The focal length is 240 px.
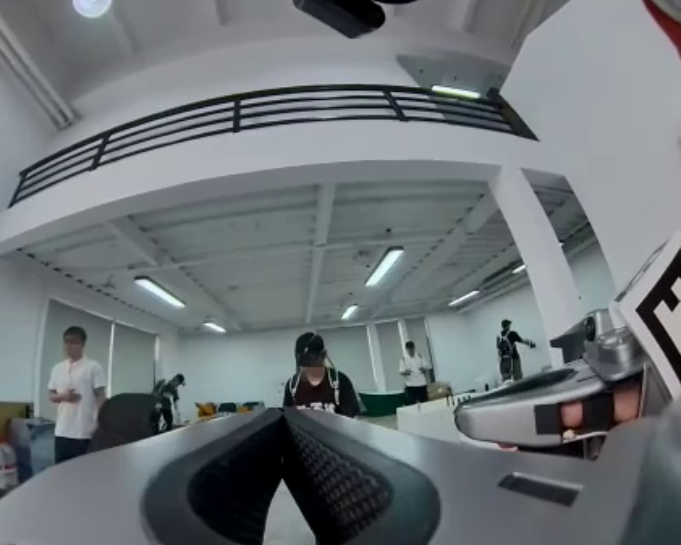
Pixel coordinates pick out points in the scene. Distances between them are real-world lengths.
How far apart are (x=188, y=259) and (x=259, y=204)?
4.605 ft

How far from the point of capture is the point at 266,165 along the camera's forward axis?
1.509 meters

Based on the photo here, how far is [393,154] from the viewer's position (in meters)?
1.695

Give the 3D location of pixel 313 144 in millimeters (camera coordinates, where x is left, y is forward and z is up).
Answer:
(158, 1597, 889)

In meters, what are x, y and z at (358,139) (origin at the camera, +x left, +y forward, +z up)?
(-0.157, 1.665, 0.939)

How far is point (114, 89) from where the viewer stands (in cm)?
185.4

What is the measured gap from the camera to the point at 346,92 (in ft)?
6.618

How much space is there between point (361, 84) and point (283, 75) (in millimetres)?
786

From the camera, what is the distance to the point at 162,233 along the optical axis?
220.3 cm

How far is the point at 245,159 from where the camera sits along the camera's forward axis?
1.507m

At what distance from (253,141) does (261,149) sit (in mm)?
100

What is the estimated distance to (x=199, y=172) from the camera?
1.417 metres

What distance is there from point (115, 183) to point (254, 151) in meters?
1.116

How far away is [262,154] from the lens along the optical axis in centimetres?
153.0

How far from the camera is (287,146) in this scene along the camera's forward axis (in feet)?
5.104

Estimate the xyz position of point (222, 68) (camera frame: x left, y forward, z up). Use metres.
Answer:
(1.165, 2.079, 2.341)

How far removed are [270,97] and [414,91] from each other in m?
1.390

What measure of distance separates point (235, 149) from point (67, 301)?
352.0 centimetres
